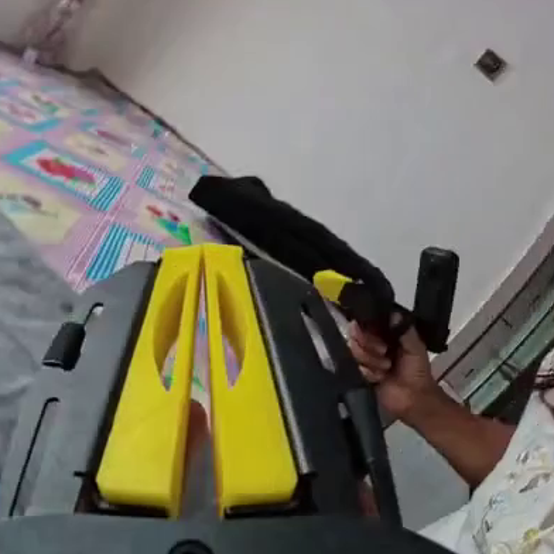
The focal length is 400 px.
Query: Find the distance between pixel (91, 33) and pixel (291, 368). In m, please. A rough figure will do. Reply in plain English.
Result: The direct distance between pixel (91, 33) and pixel (291, 368) works out to 2.17 m.
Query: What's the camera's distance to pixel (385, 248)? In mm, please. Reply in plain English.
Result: From the viewpoint of this photo, pixel (385, 248) is 1391 mm away.
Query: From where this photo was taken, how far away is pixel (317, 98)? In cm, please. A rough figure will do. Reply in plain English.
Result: In camera coordinates, pixel (317, 98) has a depth of 145 cm.
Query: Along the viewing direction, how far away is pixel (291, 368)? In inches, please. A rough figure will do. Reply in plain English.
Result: Pixel (291, 368) sits 3 in from the camera.
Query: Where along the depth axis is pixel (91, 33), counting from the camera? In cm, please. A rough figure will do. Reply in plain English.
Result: The z-distance from the camera to pixel (91, 33) is 161 cm.
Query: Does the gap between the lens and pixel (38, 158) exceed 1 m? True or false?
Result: false
